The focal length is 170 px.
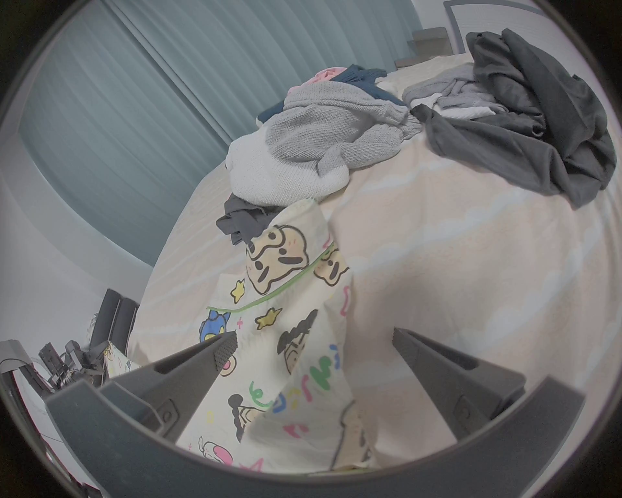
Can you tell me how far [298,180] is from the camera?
0.165 m

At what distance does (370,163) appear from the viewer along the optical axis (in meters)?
0.184

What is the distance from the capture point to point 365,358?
0.288ft

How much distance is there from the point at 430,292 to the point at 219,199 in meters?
0.496

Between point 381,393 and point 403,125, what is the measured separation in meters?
0.279

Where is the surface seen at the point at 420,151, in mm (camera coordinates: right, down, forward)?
(131, -117, 162)

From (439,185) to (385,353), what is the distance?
0.488 ft

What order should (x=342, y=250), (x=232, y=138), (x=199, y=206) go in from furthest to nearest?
1. (x=232, y=138)
2. (x=199, y=206)
3. (x=342, y=250)

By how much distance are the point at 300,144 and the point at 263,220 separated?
0.333ft

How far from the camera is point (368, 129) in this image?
0.610 feet

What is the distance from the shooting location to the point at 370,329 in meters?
0.096

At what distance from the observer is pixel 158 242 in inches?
53.94

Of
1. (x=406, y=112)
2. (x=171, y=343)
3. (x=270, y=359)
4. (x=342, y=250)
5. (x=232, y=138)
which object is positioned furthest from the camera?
(x=232, y=138)

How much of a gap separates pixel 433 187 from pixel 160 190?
166.5 centimetres

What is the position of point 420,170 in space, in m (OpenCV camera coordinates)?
(0.115, -0.082, 0.147)

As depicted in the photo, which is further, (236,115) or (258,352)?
(236,115)

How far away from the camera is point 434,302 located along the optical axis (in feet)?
0.281

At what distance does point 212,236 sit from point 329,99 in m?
0.299

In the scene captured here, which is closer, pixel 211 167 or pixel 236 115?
pixel 236 115

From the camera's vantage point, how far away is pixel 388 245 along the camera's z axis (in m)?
0.122

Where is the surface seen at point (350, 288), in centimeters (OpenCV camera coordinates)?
(2.8, 2.8, 11.7)

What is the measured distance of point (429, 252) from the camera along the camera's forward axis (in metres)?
0.103

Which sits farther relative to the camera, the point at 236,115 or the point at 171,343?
the point at 236,115
